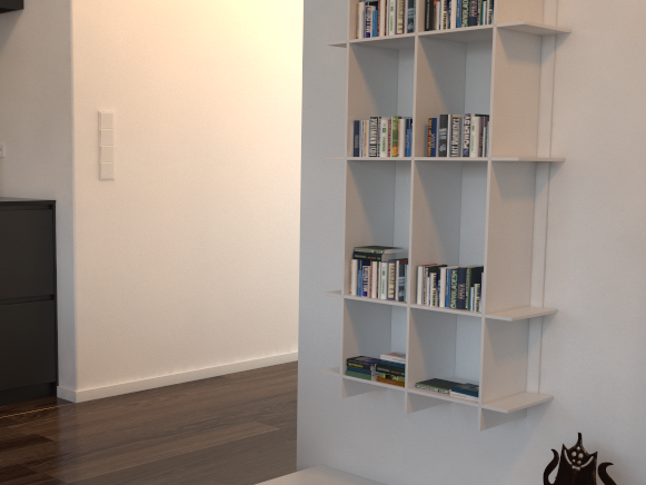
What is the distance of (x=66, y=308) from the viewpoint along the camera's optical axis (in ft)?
14.0

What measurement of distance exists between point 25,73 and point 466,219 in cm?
243

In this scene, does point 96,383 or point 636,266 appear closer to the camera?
point 636,266

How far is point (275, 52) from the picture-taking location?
502cm

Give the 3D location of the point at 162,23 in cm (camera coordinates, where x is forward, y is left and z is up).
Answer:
(448, 73, 99)

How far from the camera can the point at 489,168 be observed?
8.28 feet

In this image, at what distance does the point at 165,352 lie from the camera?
15.1 feet

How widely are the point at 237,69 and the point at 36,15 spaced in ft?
3.33

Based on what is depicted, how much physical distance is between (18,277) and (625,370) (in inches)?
104

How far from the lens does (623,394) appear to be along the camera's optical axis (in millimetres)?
2556

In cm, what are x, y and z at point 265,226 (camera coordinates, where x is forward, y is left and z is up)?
(505, 30, 8)

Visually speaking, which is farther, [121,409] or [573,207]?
[121,409]

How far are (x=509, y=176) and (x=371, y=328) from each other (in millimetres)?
666

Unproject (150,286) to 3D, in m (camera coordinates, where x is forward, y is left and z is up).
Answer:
(4.52, 0.80, -0.20)

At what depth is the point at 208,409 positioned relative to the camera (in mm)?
4183

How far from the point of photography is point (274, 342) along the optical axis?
16.9 feet

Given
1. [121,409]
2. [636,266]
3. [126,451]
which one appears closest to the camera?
[636,266]

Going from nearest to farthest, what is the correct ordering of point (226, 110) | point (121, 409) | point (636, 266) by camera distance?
point (636, 266) < point (121, 409) < point (226, 110)

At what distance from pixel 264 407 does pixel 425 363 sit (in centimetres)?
161

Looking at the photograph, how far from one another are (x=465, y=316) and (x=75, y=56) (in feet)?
7.17

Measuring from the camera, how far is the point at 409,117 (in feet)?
9.14

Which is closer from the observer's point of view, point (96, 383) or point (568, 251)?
point (568, 251)

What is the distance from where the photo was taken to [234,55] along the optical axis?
4.82m
